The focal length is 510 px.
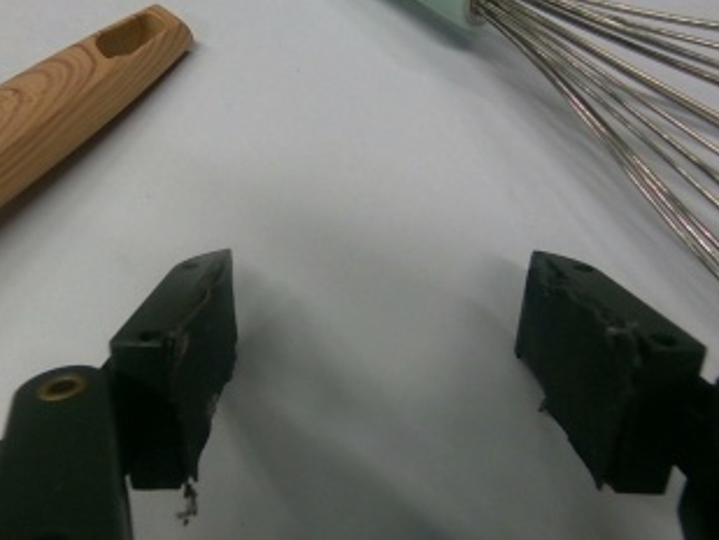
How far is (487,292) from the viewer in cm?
11.8

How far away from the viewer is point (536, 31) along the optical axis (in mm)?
141

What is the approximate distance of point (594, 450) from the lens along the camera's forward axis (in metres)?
0.074

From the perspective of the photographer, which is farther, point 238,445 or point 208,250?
point 208,250

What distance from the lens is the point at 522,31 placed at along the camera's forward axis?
0.465 feet

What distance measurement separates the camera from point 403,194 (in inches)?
5.11

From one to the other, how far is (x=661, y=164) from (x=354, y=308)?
0.092 m

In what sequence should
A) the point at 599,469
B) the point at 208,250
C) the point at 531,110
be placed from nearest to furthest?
the point at 599,469, the point at 208,250, the point at 531,110

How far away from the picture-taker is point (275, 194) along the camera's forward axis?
127mm

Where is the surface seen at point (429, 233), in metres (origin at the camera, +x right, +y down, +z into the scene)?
(0.017, -0.009, 0.125)

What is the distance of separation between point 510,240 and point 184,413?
87 mm

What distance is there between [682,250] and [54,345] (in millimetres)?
148

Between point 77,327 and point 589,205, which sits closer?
point 77,327

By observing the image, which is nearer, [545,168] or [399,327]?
[399,327]

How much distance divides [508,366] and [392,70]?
92 millimetres

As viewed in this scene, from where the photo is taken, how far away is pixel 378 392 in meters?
0.106

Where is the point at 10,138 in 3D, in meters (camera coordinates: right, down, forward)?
(-0.078, -0.029, 0.107)

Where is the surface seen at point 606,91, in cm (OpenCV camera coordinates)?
(6.8, -5.0, 14.4)

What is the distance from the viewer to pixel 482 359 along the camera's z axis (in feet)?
0.364

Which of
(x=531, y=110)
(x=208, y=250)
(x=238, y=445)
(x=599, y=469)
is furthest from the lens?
(x=531, y=110)

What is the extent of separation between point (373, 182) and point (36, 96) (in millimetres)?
83

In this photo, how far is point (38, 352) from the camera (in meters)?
0.105

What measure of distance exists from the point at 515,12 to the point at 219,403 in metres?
0.127
